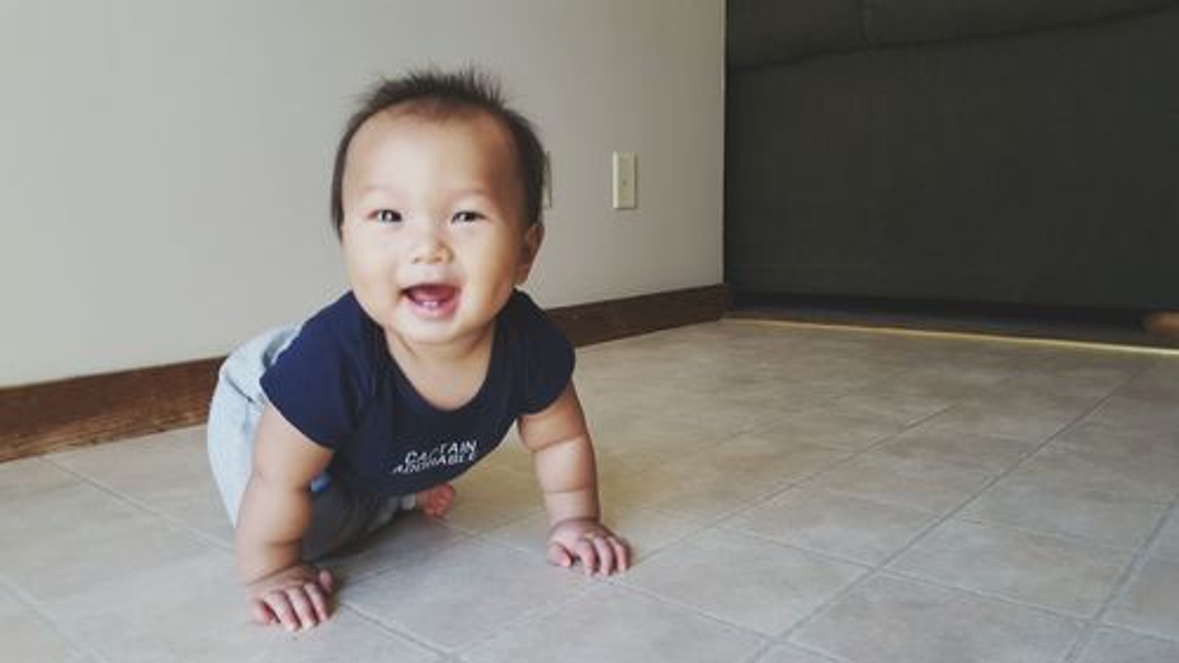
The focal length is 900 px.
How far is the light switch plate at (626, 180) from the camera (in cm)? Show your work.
Edge pixels: (625, 151), (624, 210)
Real span ~ 10.3 cm
Apparent span = sqrt((625 - 624)**2 + (210 - 151)**2) = 59 px
Distance from the camera = focal length * real span / apparent span = 900 * 10.3 / 59 = 157.1 cm
